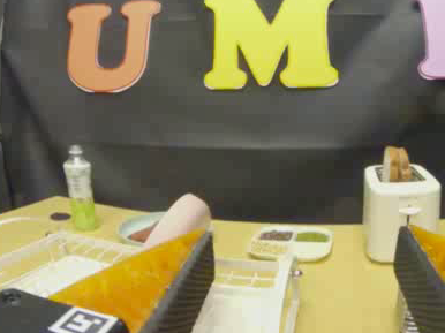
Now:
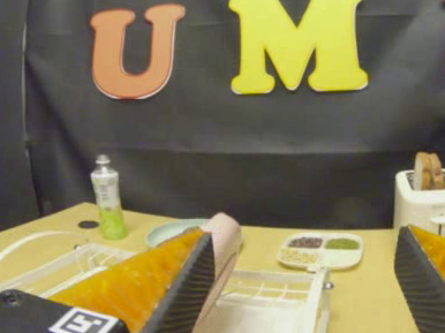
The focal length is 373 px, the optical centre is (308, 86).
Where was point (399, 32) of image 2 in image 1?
[370, 32]
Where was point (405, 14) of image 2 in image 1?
[376, 14]
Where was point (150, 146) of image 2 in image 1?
[123, 140]
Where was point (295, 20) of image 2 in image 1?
[269, 17]
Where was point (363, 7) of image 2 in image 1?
[336, 6]
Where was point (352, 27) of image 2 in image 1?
[324, 25]
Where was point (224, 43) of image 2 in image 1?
[198, 39]
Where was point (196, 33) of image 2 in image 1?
[171, 29]
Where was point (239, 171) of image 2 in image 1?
[209, 165]
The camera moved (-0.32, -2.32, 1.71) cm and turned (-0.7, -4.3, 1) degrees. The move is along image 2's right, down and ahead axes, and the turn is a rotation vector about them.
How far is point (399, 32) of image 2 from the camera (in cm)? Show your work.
Match in image 1: (370, 32)
Lens distortion: too large to triangulate
Estimated depth ≈ 91.4 cm
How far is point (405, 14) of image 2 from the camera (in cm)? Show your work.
Match in image 1: (376, 14)
Lens distortion: too large to triangulate
Estimated depth ≈ 91.6 cm
